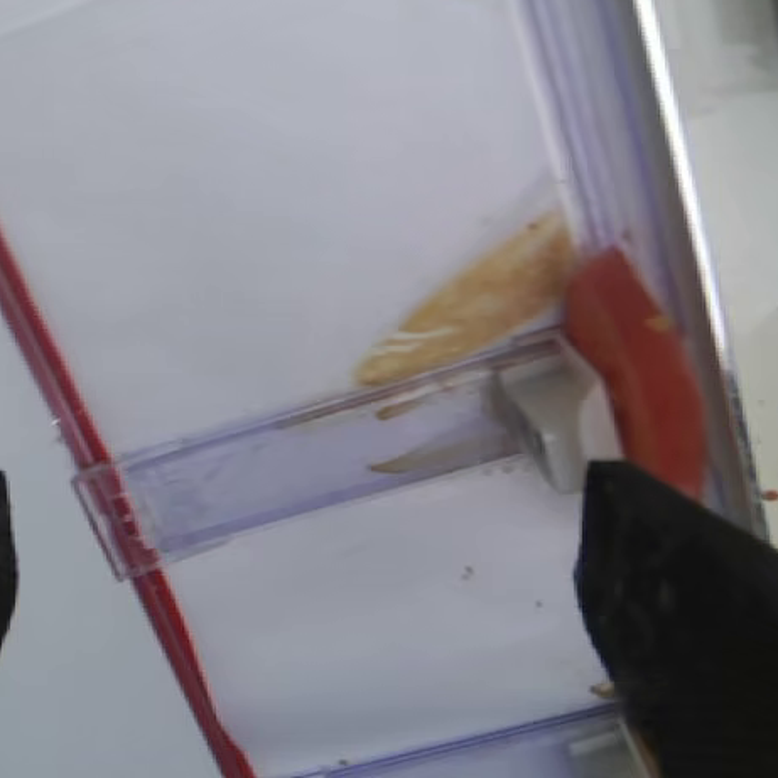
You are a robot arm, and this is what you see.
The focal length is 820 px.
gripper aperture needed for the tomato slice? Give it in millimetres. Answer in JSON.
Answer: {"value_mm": 19}
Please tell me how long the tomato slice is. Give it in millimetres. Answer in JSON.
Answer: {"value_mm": 61}
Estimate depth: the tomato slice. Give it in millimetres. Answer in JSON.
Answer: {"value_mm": 196}
